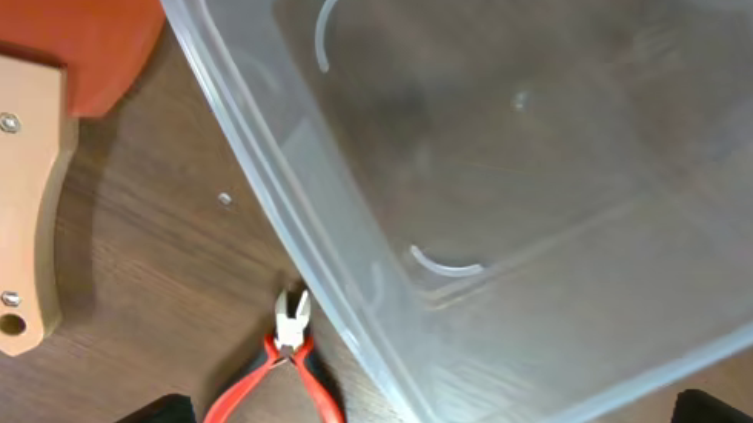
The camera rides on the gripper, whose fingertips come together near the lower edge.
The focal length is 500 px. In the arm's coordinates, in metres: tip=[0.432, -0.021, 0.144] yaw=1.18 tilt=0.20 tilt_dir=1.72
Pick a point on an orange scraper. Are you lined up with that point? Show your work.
Orange scraper: at (53, 25)
Where the gripper would land: (379, 201)
Gap right in the image ≈ -0.120 m
Gap up in the image ≈ 0.076 m
Image right, in the arm's axes = (cos(yaw), sin(yaw)) = (cos(1.18), sin(1.18)) = (0.381, 0.925)
Image up, in the arm's axes = (-sin(yaw), cos(yaw)) = (-0.925, 0.381)
Move = gap right · image right + gap up · image up = -0.120 · (0.381, 0.925) + 0.076 · (-0.925, 0.381) = (-0.116, -0.082) m
Goal = tip + move = (0.432, -0.021) + (-0.116, -0.082) = (0.316, -0.103) m
Length of the move = √((-0.116)² + (-0.082)²) = 0.142 m
Lined up (within 0.02 m)? 0.142 ≥ 0.02, so no
